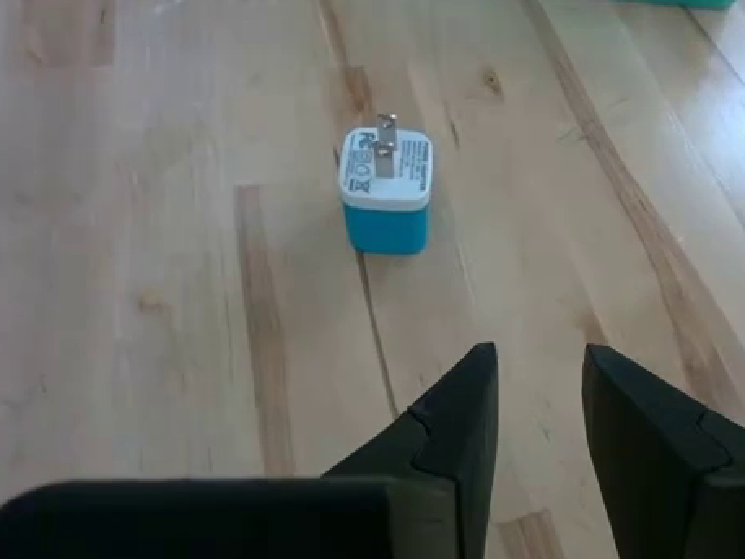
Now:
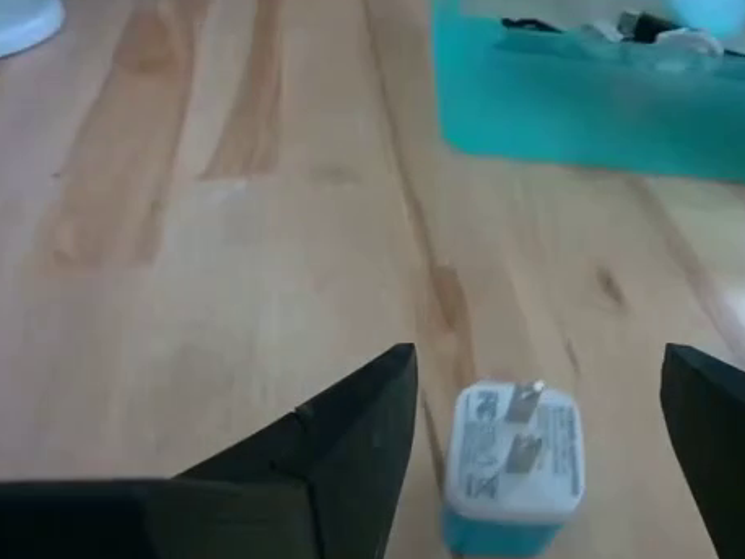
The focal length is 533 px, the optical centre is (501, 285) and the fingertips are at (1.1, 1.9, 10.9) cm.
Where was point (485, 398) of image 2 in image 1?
[365, 136]
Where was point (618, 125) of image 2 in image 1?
out of view
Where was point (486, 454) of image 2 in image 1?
[363, 167]
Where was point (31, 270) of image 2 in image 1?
[15, 72]
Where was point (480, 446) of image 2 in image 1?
[360, 163]
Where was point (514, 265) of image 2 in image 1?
[413, 64]
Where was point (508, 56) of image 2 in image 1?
out of view
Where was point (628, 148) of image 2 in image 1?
out of view
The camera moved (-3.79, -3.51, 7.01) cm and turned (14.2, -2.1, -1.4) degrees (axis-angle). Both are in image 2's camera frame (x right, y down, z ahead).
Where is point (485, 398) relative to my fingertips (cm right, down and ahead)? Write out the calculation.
In image 1: (365, 136)
Lens distortion: small
Without the rotation = (365, 136) rotated by (-14.2, 2.1, 1.4) degrees = (392, 270)
Disparity in y = 270 - 398 = -128 px
Pixels from centre = 270 - 285 = -15 px
Depth = (focal length * move down - pixels from centre * move ahead) / disparity = (533 * (-3.51) - (-15) * 7.01) / (-128) = (-1870.83 - (-105.15)) / (-128) = -1765.68 / (-128) = 13.8 cm
Right of the camera = (x - centre x) * depth / focal length = (485 - 501) * 13.8 / 533 = -0.4 cm
Down from the camera = (y - centre y) * depth / focal length = (398 - 285) * 13.8 / 533 = 2.9 cm
Offset = (right, down, depth) - fingertips = (-0.4, 2.9, 13.8) - (1.1, 1.9, 10.9) = (-1.5, 1.0, 2.9) cm
Between the fingers? no
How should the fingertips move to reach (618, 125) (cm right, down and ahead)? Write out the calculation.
In image 1: out of view, so can't triangulate
Depth by eye: about 25.3 cm
Right of the camera = (x - centre x) * depth / focal length = (618 - 501) * 25.3 / 533 = 5.6 cm
Down from the camera = (y - centre y) * depth / focal length = (125 - 285) * 25.3 / 533 = -7.6 cm
Offset = (right, down, depth) - fingertips = (5.6, -7.6, 25.3) - (1.1, 1.9, 10.9) = (4.5, -9.5, 14.4) cm
Between the fingers? no
